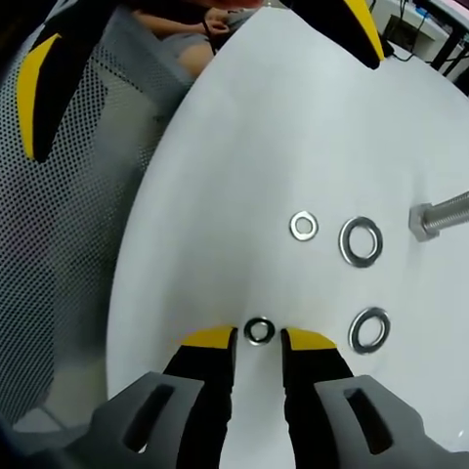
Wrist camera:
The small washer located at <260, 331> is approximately 2.0 centimetres in width.
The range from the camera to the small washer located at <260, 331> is 12.3 centimetres.
